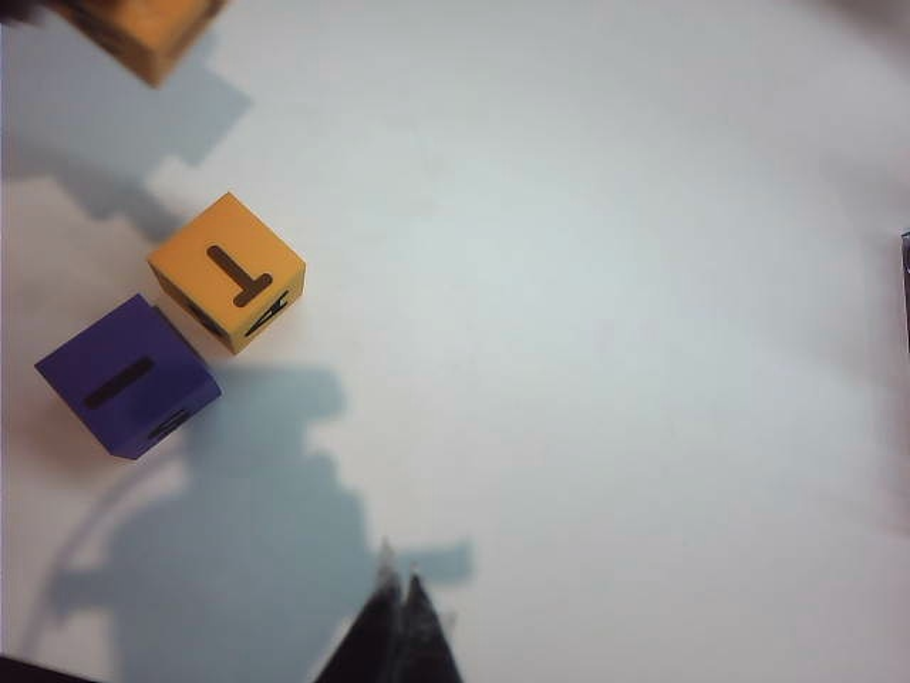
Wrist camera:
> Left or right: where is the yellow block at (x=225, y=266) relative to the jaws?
left
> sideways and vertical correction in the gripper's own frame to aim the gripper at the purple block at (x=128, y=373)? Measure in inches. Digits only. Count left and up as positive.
[5.5, -3.1]
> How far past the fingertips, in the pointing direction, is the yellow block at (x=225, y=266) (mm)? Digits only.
212
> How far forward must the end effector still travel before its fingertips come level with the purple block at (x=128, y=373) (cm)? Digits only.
16.7
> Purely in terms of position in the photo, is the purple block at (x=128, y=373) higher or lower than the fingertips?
higher
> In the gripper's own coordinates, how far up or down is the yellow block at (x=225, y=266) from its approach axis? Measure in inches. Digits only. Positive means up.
-1.9
